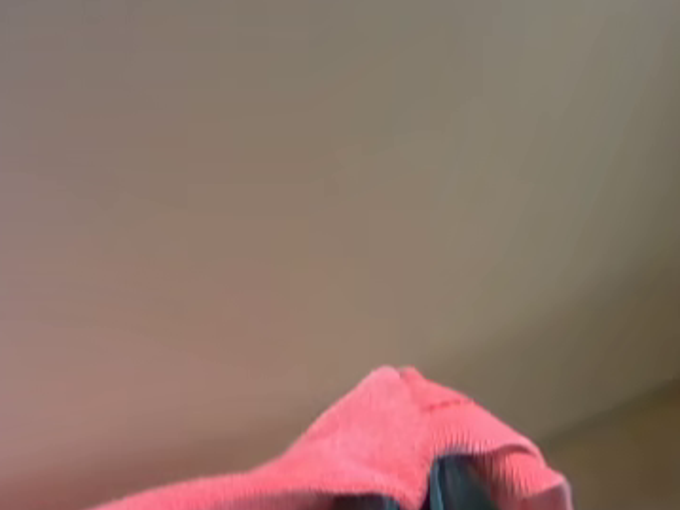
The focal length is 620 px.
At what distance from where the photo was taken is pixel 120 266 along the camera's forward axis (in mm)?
404

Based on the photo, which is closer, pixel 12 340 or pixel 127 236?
pixel 127 236

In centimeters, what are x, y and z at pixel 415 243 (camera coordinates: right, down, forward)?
(5.6, -0.8, 44.1)

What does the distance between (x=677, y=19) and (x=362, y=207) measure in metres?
0.248

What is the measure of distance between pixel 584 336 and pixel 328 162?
30.5 centimetres

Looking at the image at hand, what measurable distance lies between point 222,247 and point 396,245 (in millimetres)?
119

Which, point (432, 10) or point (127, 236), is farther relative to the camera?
point (127, 236)

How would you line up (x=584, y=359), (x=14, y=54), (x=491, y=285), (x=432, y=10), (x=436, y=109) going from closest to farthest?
(x=14, y=54) → (x=432, y=10) → (x=436, y=109) → (x=491, y=285) → (x=584, y=359)

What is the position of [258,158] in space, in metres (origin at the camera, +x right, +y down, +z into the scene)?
(-0.047, -0.058, 0.378)

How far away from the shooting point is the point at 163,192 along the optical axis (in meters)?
0.380

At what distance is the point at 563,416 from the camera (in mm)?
604

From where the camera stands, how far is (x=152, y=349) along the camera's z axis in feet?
1.462

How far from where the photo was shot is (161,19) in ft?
1.064

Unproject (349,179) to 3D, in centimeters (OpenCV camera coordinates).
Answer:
(0.8, -4.9, 39.9)

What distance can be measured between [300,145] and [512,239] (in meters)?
0.183

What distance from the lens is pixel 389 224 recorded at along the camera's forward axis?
1.400 ft

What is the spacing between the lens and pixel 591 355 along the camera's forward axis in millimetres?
559

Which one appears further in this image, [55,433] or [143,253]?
[55,433]

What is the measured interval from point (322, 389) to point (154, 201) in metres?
0.208

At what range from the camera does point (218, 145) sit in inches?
14.51

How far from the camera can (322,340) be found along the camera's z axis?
473 mm

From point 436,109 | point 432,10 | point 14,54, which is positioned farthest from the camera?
point 436,109

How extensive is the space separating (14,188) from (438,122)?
0.247 metres
